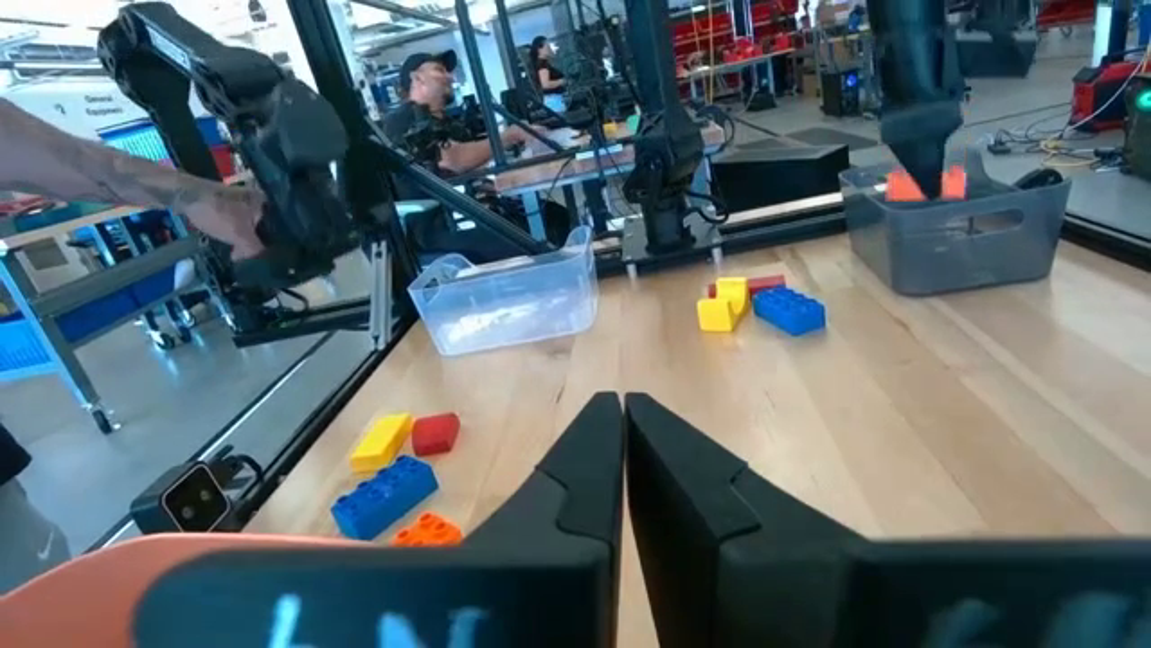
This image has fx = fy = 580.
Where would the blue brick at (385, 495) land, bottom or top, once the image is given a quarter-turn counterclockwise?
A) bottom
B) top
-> A
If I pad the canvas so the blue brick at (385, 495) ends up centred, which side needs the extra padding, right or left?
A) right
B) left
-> B
